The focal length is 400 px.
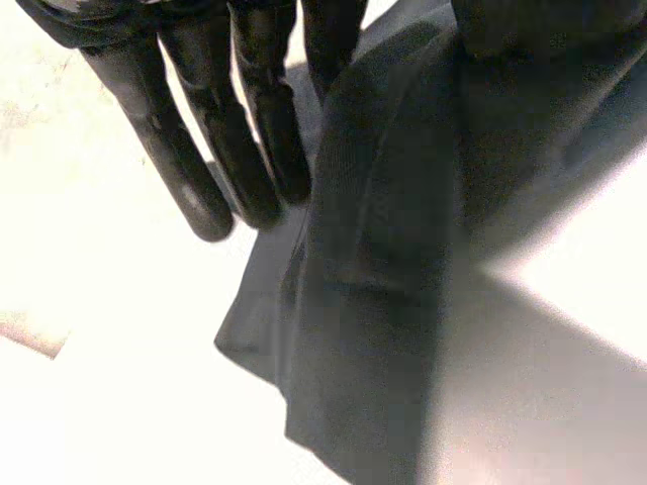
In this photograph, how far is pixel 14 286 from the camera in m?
0.621

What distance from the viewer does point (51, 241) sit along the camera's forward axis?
0.623 metres

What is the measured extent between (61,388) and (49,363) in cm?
11.8

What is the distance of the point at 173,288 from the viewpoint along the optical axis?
1.814ft

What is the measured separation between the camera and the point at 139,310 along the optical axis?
1.887 ft

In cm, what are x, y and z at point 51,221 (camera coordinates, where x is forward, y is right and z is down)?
(61.5, -42.8, -3.8)

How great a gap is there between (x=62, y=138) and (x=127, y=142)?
89 mm

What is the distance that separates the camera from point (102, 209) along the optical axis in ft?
2.101

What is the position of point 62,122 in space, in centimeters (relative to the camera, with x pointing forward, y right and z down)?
(58.4, -39.0, -18.3)

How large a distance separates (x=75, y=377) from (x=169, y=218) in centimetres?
28.1

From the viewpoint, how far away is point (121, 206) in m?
0.651

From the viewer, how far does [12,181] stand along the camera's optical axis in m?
0.580

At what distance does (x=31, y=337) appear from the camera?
2.141 ft

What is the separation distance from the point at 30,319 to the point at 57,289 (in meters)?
0.065

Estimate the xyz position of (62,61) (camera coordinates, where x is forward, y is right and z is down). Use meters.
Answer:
(0.563, -0.376, -0.265)

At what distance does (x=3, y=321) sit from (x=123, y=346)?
0.835ft

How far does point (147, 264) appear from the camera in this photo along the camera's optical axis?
65.6cm
